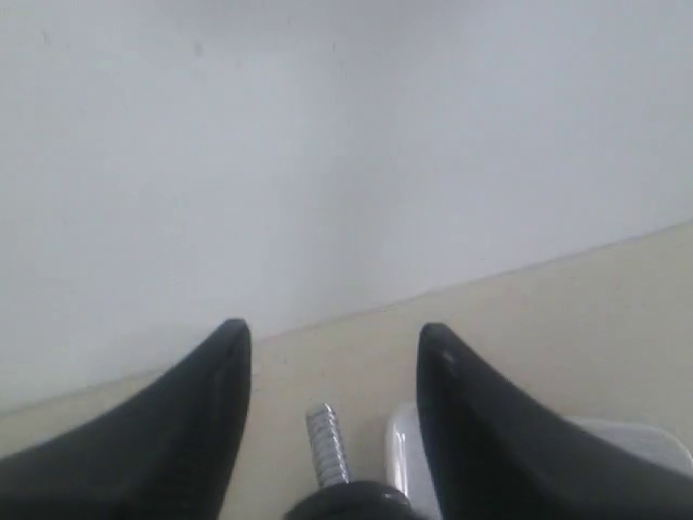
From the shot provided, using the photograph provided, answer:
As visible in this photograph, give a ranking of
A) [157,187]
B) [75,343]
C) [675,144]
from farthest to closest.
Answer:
[675,144] → [75,343] → [157,187]

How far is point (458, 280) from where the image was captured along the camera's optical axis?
57.6cm

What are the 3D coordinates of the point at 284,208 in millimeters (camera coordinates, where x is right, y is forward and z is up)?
(-46, 403, 21)

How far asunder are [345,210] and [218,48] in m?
0.178

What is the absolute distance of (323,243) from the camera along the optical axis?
451 mm

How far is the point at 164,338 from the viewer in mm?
462

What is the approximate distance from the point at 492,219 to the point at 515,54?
7.12 inches

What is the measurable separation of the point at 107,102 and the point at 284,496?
0.317m

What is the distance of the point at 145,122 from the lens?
1.006 feet

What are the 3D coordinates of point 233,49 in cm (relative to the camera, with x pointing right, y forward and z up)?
(-6.1, 29.3, 10.2)

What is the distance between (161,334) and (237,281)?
82mm

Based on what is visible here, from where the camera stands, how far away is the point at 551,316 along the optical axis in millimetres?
571

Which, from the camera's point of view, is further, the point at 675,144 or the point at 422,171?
the point at 675,144

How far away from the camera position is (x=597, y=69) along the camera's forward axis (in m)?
0.411

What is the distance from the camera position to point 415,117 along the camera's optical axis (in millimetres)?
381

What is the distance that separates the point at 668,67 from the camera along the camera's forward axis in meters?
0.438

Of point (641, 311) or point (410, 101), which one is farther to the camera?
point (641, 311)

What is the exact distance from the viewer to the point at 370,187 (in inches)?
16.56

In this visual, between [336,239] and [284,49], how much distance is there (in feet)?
0.619

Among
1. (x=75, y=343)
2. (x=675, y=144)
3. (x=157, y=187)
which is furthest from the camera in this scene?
(x=675, y=144)

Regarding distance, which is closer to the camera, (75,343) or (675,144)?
(75,343)

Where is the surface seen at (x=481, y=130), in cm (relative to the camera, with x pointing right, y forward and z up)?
(10.6, 41.6, 8.2)

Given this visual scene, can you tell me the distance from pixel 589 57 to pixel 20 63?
368 millimetres
